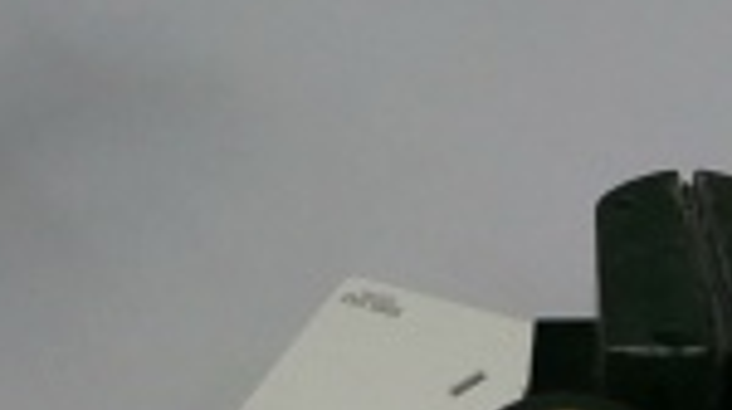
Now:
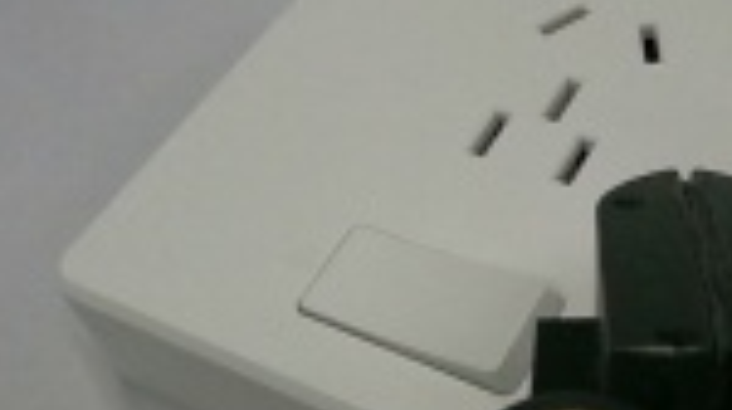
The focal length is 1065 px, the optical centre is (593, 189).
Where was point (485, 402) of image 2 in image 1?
out of view
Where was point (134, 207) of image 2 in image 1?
out of view
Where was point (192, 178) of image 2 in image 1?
out of view
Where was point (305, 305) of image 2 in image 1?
out of view
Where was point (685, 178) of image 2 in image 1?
on the gripper
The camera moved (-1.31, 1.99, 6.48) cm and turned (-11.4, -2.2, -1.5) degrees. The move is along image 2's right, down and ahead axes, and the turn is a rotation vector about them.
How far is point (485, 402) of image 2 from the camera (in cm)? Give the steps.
Same point in image 1: out of view, so can't triangulate
Estimated depth ≈ 11.6 cm
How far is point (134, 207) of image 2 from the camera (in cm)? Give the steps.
Same point in image 1: out of view, so can't triangulate
Estimated depth ≈ 13.9 cm
